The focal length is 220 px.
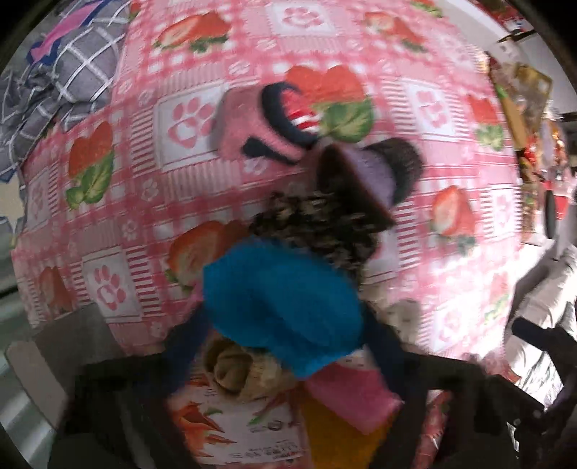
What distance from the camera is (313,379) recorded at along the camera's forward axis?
0.13 meters

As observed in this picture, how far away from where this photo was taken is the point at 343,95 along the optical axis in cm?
16.1

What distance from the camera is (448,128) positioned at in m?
0.17

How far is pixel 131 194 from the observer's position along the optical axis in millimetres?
159

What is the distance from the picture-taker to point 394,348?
0.07m

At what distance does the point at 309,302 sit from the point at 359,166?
0.276 ft

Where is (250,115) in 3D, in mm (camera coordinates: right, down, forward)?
(-21, -81, 122)

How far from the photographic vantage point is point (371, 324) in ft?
0.27

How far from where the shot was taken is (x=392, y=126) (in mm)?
168

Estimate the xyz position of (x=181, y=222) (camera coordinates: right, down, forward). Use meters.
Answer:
(-0.083, -0.018, 0.167)

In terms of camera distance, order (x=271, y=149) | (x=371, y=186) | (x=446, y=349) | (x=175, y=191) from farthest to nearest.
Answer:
(x=446, y=349), (x=175, y=191), (x=271, y=149), (x=371, y=186)

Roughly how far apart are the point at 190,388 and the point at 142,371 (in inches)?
5.84

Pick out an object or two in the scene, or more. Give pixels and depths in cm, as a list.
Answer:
- tan roll (231,368): 12.1 cm
- open red box (231,426): 12.6 cm

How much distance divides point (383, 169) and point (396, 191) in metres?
0.02

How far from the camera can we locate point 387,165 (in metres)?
0.12

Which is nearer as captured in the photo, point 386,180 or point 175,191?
point 386,180

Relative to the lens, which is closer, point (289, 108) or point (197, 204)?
point (289, 108)

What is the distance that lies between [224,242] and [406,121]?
206 mm
